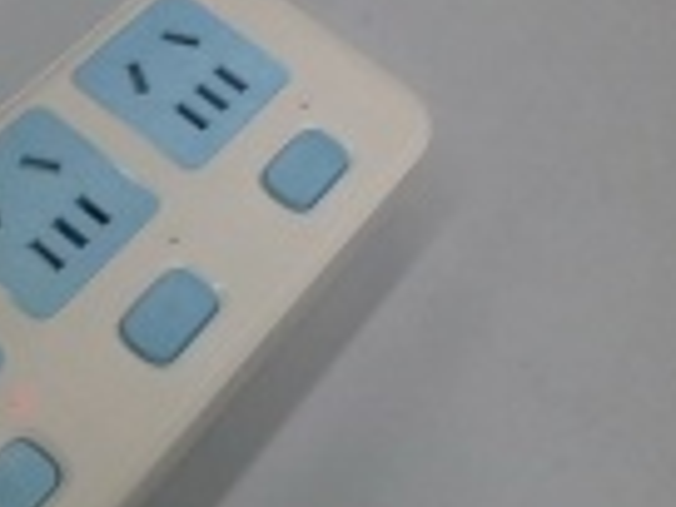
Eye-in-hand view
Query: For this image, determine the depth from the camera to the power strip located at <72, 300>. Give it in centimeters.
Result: Approximately 19.5 centimeters
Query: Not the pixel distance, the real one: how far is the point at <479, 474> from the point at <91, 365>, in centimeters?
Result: Approximately 8.6 centimeters
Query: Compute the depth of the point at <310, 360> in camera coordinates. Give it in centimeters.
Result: Approximately 23.2 centimeters
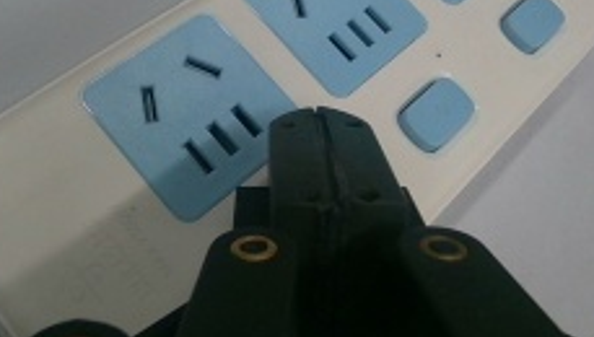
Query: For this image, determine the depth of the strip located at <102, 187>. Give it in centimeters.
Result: Approximately 10.3 centimeters
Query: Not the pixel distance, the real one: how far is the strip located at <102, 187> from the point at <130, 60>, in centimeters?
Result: Approximately 2.7 centimeters
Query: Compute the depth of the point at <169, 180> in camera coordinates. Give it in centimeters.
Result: Approximately 10.6 centimeters
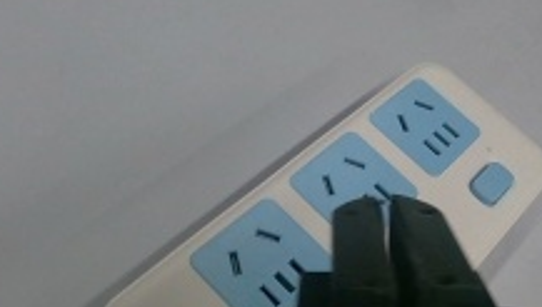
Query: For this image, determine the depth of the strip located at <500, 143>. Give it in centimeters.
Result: Approximately 20.4 centimeters
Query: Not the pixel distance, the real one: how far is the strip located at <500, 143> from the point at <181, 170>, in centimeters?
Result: Approximately 12.4 centimeters
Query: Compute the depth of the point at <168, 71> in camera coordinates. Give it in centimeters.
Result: Approximately 23.7 centimeters
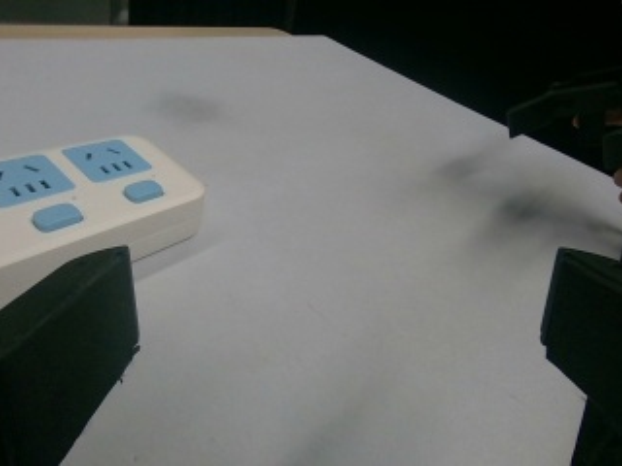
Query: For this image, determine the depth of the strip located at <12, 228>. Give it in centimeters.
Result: Approximately 16.6 centimeters
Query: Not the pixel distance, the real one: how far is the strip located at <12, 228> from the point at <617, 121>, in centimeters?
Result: Approximately 40.9 centimeters
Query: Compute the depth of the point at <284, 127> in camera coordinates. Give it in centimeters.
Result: Approximately 37.7 centimeters
